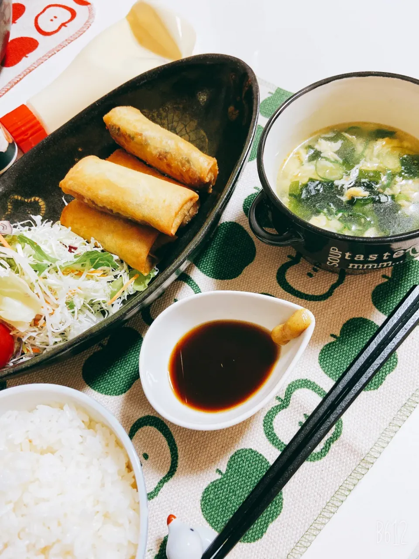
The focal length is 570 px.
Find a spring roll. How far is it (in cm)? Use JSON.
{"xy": [130, 194], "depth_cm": 36.3}
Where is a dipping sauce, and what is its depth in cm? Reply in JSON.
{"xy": [221, 364], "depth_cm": 34.1}
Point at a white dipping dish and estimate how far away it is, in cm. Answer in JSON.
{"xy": [198, 316], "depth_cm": 35.1}
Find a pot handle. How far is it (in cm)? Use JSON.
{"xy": [266, 234], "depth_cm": 32.7}
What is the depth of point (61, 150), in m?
0.40
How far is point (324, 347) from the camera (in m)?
0.34
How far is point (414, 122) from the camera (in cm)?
34.8
